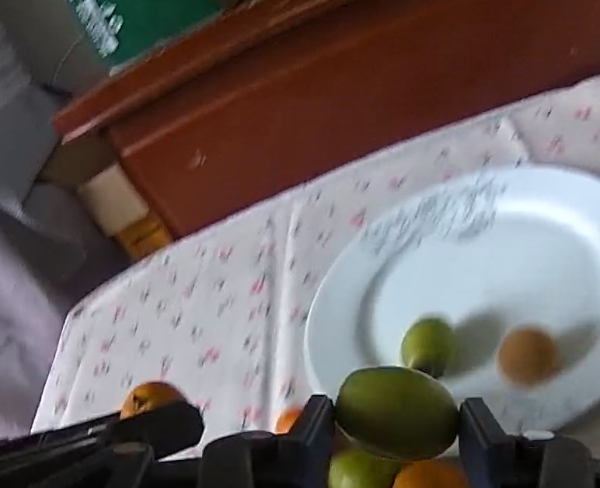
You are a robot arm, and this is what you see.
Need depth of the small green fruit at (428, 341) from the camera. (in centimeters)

26.9 cm.

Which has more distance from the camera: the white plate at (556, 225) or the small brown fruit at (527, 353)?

The white plate.

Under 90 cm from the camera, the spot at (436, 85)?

Yes.

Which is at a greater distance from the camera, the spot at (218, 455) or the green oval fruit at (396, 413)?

The green oval fruit at (396, 413).

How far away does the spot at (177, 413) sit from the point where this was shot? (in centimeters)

17.5 cm.

